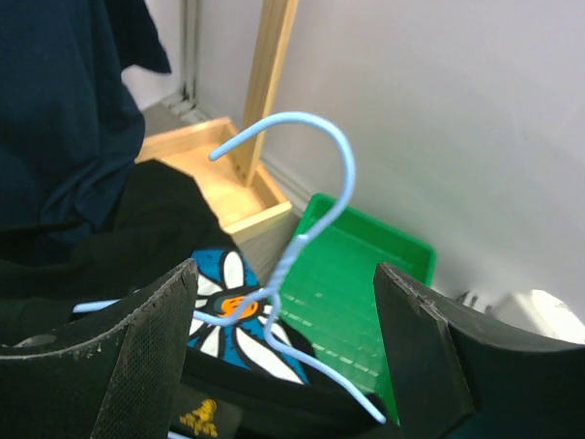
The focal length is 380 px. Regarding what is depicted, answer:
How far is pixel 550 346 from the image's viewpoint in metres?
0.06

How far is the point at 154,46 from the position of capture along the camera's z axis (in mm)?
528

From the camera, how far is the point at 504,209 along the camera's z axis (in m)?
0.57

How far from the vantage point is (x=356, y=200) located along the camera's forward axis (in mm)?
754

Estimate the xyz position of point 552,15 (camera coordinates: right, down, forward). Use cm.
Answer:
(28.2, -22.1, 40.4)

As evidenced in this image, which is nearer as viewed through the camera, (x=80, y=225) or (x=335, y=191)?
(x=80, y=225)

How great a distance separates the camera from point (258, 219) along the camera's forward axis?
25.20 inches

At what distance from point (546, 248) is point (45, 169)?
0.69m

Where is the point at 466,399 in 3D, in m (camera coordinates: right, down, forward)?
(0.034, 0.036, 0.073)

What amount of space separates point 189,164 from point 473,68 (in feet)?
1.65

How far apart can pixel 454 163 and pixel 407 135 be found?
8.5 centimetres

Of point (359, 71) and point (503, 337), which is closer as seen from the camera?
point (503, 337)

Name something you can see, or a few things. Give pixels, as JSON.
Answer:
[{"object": "hanger", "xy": [296, 247]}]

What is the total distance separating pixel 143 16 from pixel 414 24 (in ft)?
1.17

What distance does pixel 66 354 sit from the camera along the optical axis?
6.4 cm

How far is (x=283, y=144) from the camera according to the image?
2.598ft

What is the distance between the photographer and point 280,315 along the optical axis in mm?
606

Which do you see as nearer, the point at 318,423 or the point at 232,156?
the point at 318,423
